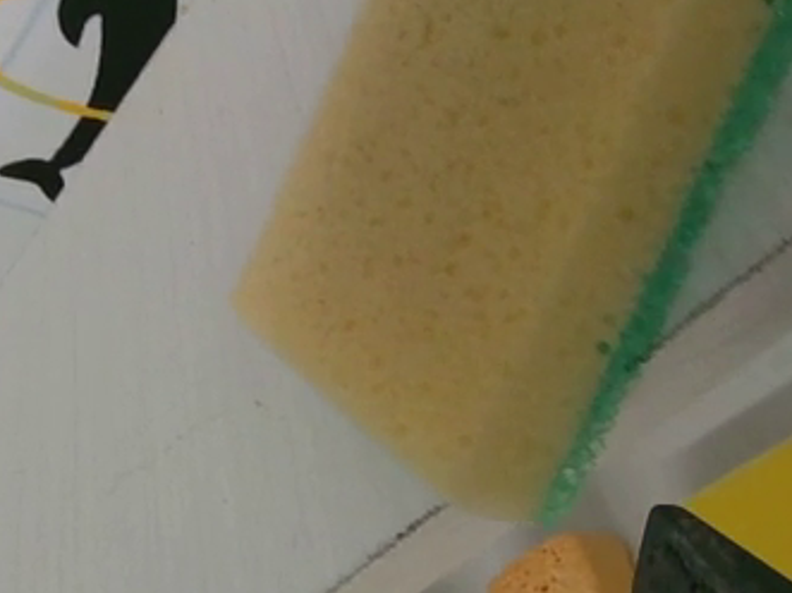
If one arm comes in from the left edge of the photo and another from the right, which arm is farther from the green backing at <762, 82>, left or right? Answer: left
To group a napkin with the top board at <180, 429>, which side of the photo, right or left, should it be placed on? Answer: left
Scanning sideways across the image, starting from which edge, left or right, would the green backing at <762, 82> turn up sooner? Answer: right
